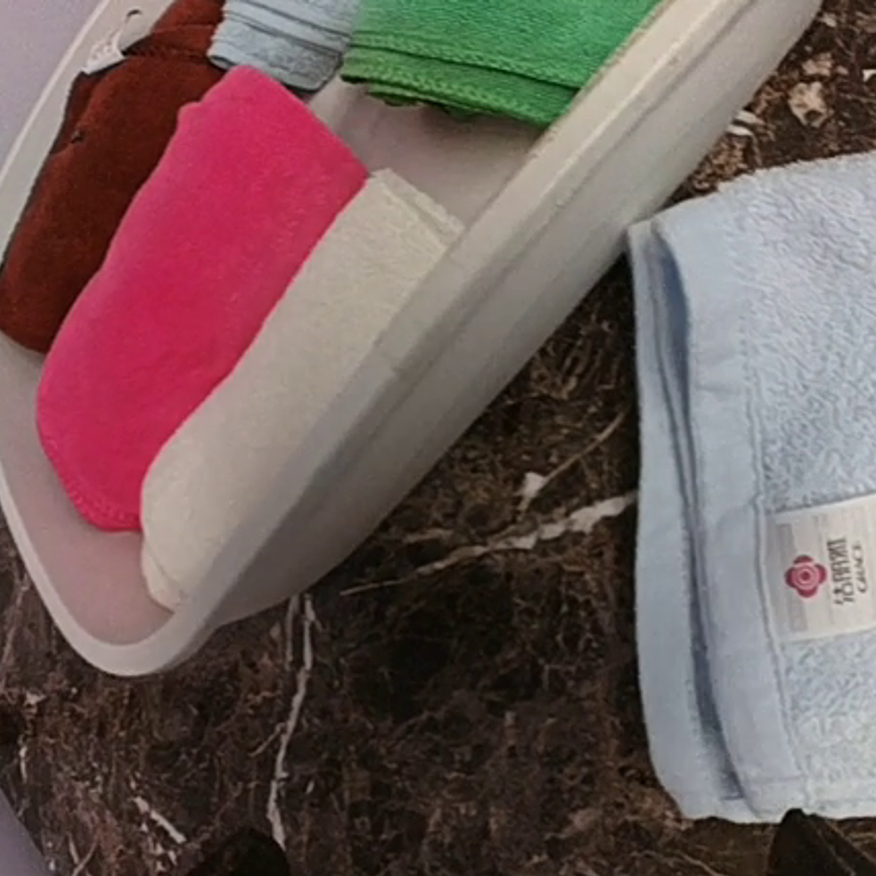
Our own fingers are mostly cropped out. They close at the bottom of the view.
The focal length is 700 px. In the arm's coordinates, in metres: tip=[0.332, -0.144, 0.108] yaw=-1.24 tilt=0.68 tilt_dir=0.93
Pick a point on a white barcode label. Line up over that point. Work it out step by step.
White barcode label: at (856, 563)
Where the gripper would land: (668, 743)
Error right in the picture ≈ 0.048 m
Error up in the picture ≈ 0.043 m
Picture right, in the arm's axes = (cos(yaw), sin(yaw)) = (cos(-1.24), sin(-1.24)) = (0.325, -0.946)
Picture up, in the arm's axes = (-sin(yaw), cos(yaw)) = (0.946, 0.325)
Move = error right × picture right + error up × picture up = 0.048 × (0.325, -0.946) + 0.043 × (0.946, 0.325) = (0.056, -0.031) m
New position = tip + move = (0.332, -0.144) + (0.056, -0.031) = (0.388, -0.175) m
Length of the move = √(0.056² + (-0.031)²) = 0.064 m
Lined up before moving (within 0.02 m)? 0.064 ≥ 0.02, so no
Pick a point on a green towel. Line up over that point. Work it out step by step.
Green towel: at (465, 56)
Where the gripper would land: (668, 743)
Error right in the picture ≈ -0.033 m
Error up in the picture ≈ 0.184 m
Picture right, in the arm's axes = (cos(yaw), sin(yaw)) = (cos(-1.24), sin(-1.24)) = (0.325, -0.946)
Picture up, in the arm's axes = (-sin(yaw), cos(yaw)) = (0.946, 0.325)
Move = error right × picture right + error up × picture up = -0.033 × (0.325, -0.946) + 0.184 × (0.946, 0.325) = (0.163, 0.091) m
New position = tip + move = (0.332, -0.144) + (0.163, 0.091) = (0.495, -0.053) m
Length of the move = √(0.163² + 0.091²) = 0.187 m
Lined up before moving (within 0.02 m)? 0.187 ≥ 0.02, so no
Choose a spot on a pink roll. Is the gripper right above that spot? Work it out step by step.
Pink roll: at (252, 179)
Where the gripper would land: (668, 743)
Error right in the picture ≈ -0.101 m
Error up in the picture ≈ 0.159 m
Picture right, in the arm's axes = (cos(yaw), sin(yaw)) = (cos(-1.24), sin(-1.24)) = (0.325, -0.946)
Picture up, in the arm's axes = (-sin(yaw), cos(yaw)) = (0.946, 0.325)
Move = error right × picture right + error up × picture up = -0.101 × (0.325, -0.946) + 0.159 × (0.946, 0.325) = (0.118, 0.147) m
New position = tip + move = (0.332, -0.144) + (0.118, 0.147) = (0.450, 0.003) m
Length of the move = √(0.118² + 0.147²) = 0.189 m
Lined up (within 0.02 m)? 0.189 ≥ 0.02, so no
